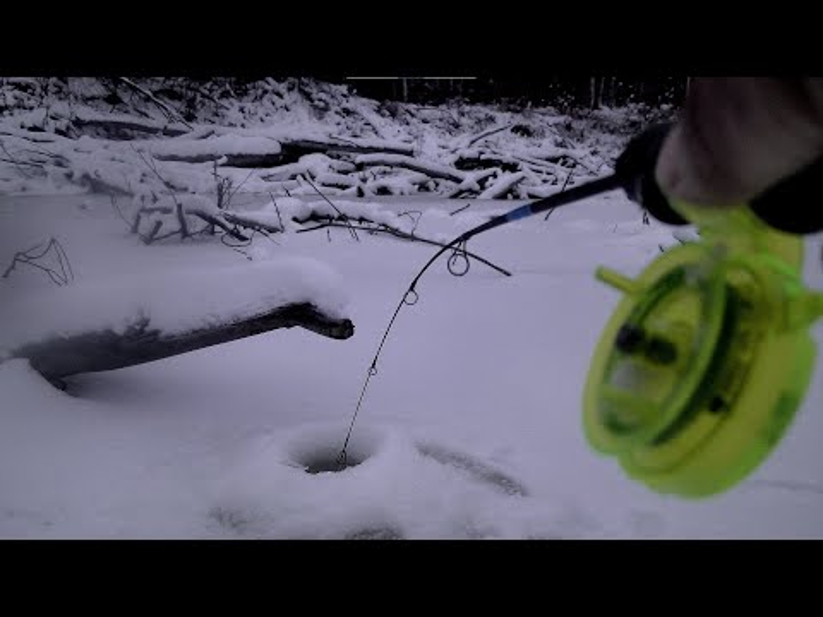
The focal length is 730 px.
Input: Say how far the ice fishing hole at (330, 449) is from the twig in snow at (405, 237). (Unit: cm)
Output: 133.3 centimeters
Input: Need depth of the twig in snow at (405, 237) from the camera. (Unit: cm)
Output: 271.8 centimeters
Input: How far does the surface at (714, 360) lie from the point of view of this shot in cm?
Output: 94.3 centimeters
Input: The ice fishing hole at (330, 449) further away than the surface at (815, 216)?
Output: Yes
